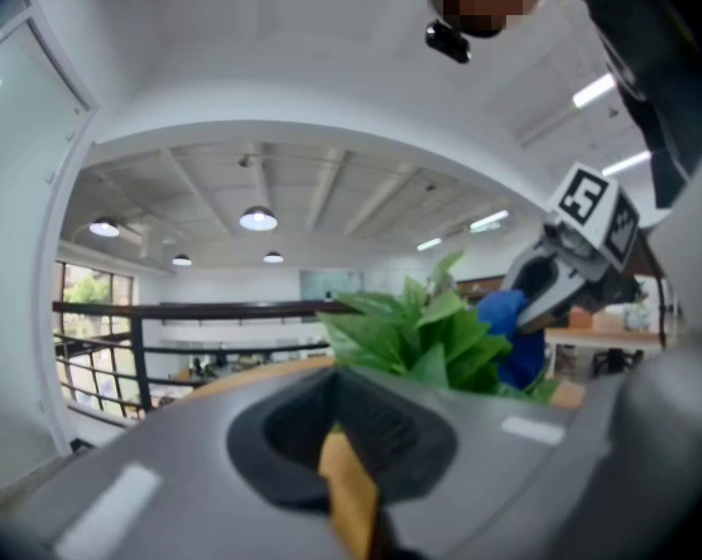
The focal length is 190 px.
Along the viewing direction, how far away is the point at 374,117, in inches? 48.2 in
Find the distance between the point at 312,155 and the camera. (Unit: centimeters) 313.2 cm
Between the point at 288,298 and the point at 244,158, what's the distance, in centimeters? 484.7 cm
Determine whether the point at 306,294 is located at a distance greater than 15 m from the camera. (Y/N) N
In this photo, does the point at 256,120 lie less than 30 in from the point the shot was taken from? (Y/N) N
